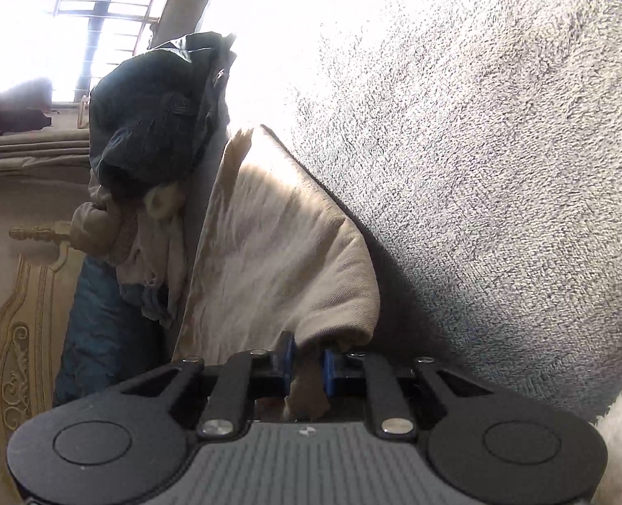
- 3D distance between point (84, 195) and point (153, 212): 57 inches
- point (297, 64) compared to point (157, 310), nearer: Point (297, 64)
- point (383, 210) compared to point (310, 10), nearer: Point (383, 210)
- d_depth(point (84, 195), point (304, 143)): 48 inches
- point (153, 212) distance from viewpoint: 20 inches
